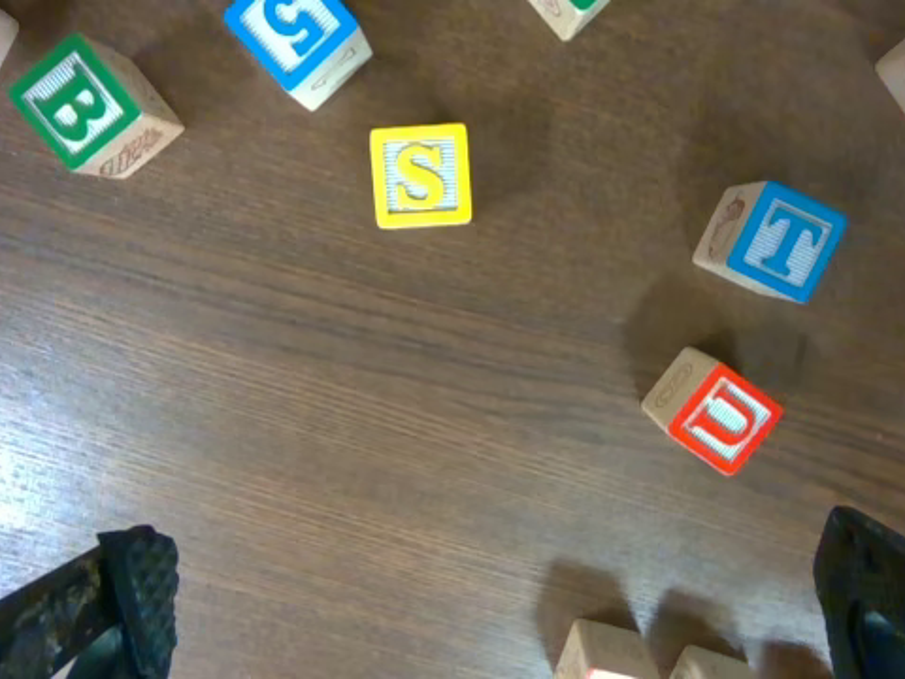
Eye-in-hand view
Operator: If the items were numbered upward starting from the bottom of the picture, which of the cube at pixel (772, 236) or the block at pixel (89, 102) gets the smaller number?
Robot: the cube
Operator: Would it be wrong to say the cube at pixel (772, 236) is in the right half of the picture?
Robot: no
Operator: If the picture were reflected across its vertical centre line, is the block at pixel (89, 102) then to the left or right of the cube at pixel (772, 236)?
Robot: right
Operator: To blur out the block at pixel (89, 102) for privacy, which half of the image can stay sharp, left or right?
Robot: right
